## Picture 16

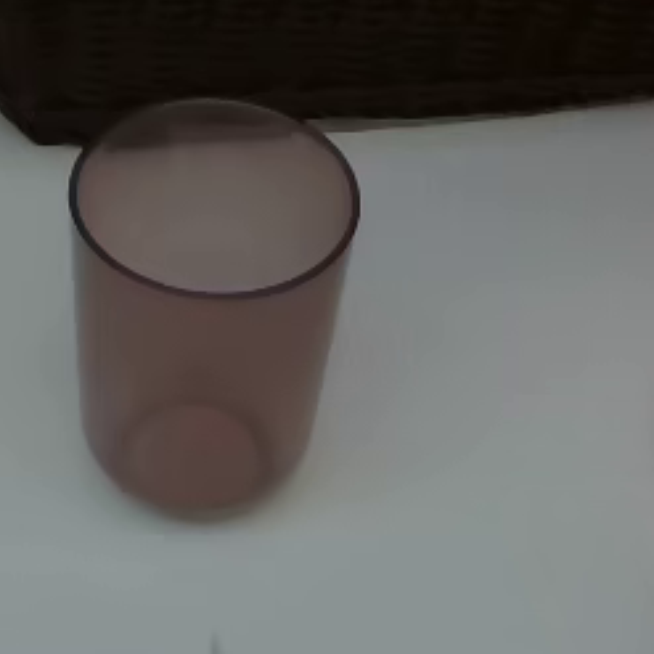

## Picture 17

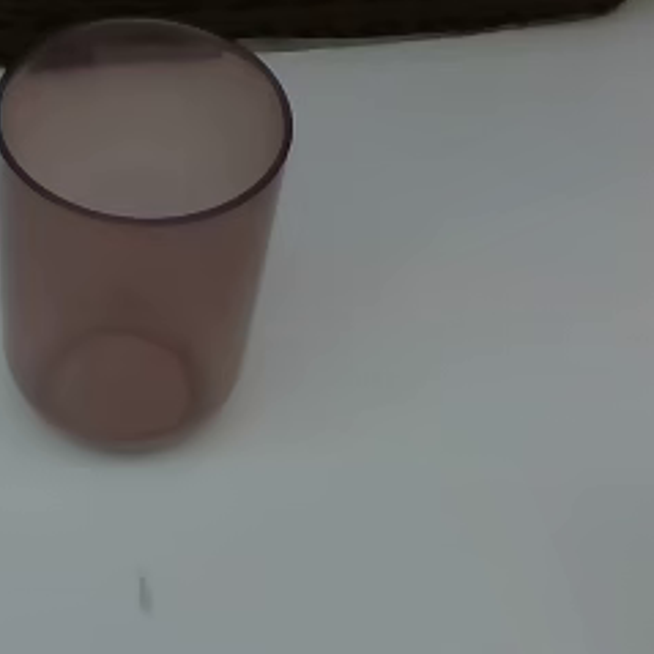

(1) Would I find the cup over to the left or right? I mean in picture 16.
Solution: left
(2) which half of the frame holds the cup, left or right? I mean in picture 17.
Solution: left
